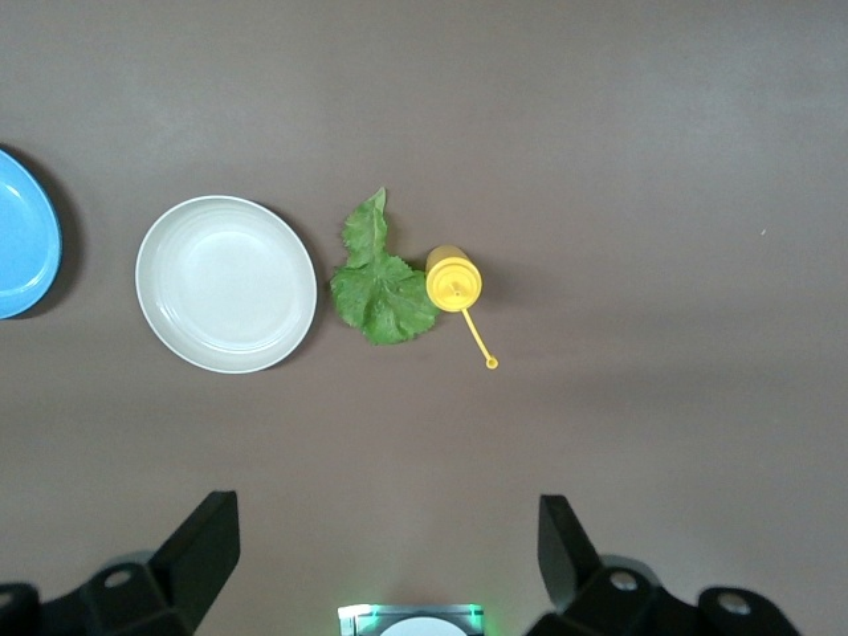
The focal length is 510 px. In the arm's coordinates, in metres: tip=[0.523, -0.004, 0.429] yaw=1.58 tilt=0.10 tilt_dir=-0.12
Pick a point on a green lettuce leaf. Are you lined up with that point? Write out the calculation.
Green lettuce leaf: at (380, 298)
Spot straight below the gripper: (418, 296)
Error right in the picture ≈ -0.041 m
Error up in the picture ≈ -0.004 m
Picture right, in the arm's axes = (cos(yaw), sin(yaw)) = (cos(1.58), sin(1.58)) = (-0.009, 1.000)
Picture up, in the arm's axes = (-sin(yaw), cos(yaw)) = (-1.000, -0.009)
Move = error right × picture right + error up × picture up = -0.041 × (-0.009, 1.000) + (-0.004) × (-1.000, -0.009) = (0.004, -0.041) m
Target = tip + move = (0.523, -0.004) + (0.004, -0.041) = (0.527, -0.045) m
Length of the move = √(0.004² + (-0.041)²) = 0.041 m
Lined up (within 0.02 m)? 0.041 ≥ 0.02, so no
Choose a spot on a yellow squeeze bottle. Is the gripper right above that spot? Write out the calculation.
Yellow squeeze bottle: at (455, 281)
Spot straight below the gripper: (418, 296)
Error right in the picture ≈ 0.034 m
Error up in the picture ≈ 0.033 m
Picture right, in the arm's axes = (cos(yaw), sin(yaw)) = (cos(1.58), sin(1.58)) = (-0.009, 1.000)
Picture up, in the arm's axes = (-sin(yaw), cos(yaw)) = (-1.000, -0.009)
Move = error right × picture right + error up × picture up = 0.034 × (-0.009, 1.000) + 0.033 × (-1.000, -0.009) = (-0.033, 0.034) m
Target = tip + move = (0.523, -0.004) + (-0.033, 0.034) = (0.490, 0.030) m
Length of the move = √((-0.033)² + 0.034²) = 0.047 m
Lined up (within 0.02 m)? 0.047 ≥ 0.02, so no
